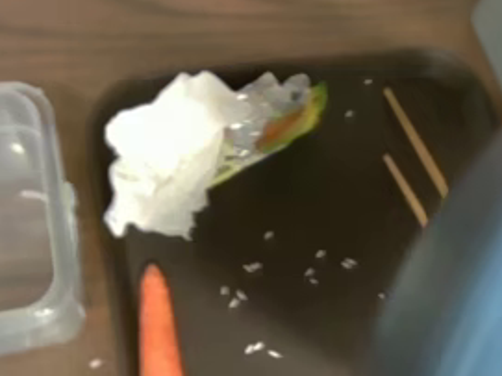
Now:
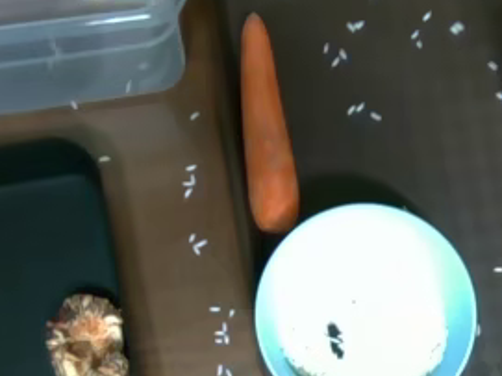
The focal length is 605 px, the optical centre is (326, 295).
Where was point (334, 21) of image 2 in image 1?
[231, 263]
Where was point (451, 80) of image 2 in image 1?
[344, 314]
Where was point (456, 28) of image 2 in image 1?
[348, 263]
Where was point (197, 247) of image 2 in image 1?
out of view
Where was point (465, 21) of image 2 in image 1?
[357, 256]
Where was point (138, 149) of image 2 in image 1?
out of view
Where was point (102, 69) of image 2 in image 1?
out of view
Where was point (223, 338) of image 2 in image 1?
out of view
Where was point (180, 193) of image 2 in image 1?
out of view
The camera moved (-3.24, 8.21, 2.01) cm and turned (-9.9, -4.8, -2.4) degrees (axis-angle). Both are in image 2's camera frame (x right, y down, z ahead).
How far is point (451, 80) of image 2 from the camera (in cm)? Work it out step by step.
In image 1: (344, 314)
Lens distortion: small
Without the rotation = (344, 314) rotated by (9.9, 4.8, 2.4) degrees = (397, 210)
Shift in y = 210 - 80 = 130 px
Pixels from centre = 210 - 295 = -85 px
Depth = (focal length * move down - pixels from centre * move ahead) / shift = (605 * 8.21 - (-85) * 2.01) / 130 = (4967.05 - (-170.85)) / 130 = 5137.9 / 130 = 39.5 cm
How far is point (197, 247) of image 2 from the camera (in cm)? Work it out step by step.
In image 1: out of view, so can't triangulate
Estimated depth ≈ 36.5 cm
